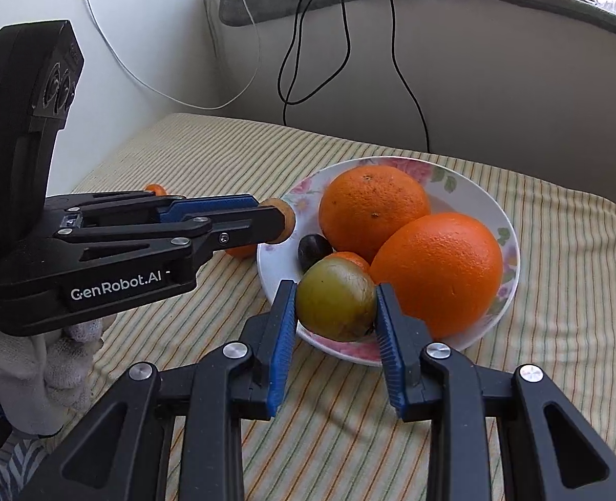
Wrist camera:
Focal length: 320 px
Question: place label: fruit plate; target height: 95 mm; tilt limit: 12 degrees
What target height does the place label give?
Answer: 95 mm

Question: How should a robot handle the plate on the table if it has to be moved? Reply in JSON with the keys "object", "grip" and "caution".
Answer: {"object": "plate", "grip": "hold it firmly by the rim and keep it level", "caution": "move slowly so nothing rolls off, and avoid knocking it against hard surfaces"}

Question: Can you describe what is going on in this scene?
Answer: Two black grippers with blue jaw parts are working over a table with a striped cloth. The nearer one holds a round greenish item above a floral plate with orange fruit on it, while the one on the left, marked GenRobot.AI, holds a small brownish item. Dark cables hang against the pale wall behind the table.

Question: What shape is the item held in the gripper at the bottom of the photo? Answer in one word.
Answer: Round

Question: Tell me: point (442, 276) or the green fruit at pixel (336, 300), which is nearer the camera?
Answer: the green fruit at pixel (336, 300)

